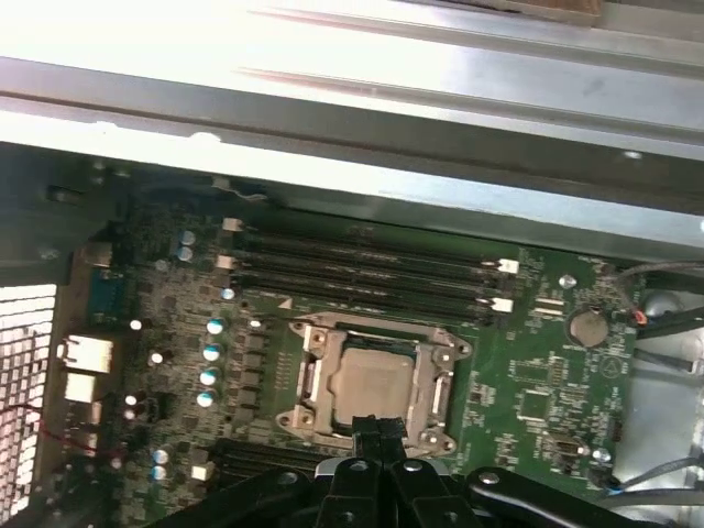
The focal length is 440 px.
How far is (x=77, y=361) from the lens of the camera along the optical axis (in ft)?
0.733

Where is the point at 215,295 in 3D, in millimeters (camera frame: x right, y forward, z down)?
(-79, 252, 15)

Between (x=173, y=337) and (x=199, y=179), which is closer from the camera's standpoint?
(x=199, y=179)

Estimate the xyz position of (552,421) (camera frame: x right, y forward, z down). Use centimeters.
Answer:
(11.6, 25.0, 8.8)

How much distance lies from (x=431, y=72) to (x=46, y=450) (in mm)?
305

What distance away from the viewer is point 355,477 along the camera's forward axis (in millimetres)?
108

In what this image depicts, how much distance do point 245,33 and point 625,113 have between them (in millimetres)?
242

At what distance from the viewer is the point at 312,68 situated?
0.890 ft

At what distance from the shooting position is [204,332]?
0.252 m

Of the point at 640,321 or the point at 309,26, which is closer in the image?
the point at 640,321

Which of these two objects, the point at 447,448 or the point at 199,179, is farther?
the point at 447,448

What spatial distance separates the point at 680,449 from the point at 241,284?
28.3 centimetres

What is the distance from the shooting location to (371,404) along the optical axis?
0.798ft

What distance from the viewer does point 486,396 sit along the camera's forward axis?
0.250 meters

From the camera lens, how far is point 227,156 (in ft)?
0.323

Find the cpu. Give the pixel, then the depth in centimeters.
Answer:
[376,383], 24.3 centimeters

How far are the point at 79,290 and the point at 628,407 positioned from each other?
32.5 cm

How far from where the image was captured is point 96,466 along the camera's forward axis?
24.8 cm
